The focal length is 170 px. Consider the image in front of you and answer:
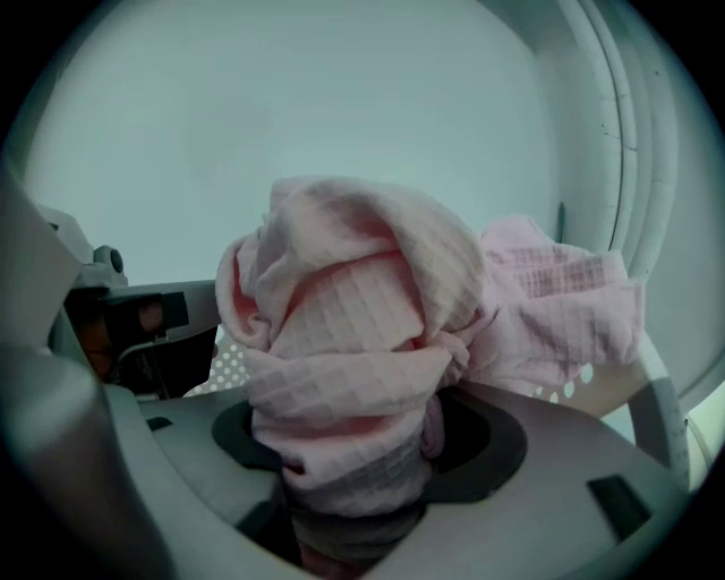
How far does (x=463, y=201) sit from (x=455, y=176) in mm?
78

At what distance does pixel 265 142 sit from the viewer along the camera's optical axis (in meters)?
0.28

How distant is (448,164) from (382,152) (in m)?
0.19

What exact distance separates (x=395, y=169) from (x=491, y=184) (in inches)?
13.25

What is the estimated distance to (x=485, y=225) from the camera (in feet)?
1.59

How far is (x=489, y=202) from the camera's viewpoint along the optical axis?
450 millimetres

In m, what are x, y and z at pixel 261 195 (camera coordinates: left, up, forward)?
(0.237, 0.216, 0.332)

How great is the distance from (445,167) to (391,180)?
167mm

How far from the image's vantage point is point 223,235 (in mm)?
348

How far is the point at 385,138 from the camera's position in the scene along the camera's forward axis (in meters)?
0.33

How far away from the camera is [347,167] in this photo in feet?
1.13

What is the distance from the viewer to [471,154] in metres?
0.37

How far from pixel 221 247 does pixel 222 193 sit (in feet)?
0.45

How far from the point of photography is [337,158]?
1.081ft

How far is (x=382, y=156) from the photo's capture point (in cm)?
34.6

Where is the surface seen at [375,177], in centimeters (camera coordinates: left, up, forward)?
(-2.8, 26.7, 36.6)

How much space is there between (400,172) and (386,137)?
91mm

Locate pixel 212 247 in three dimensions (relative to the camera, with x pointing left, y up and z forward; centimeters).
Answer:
(39.4, 10.8, 35.3)
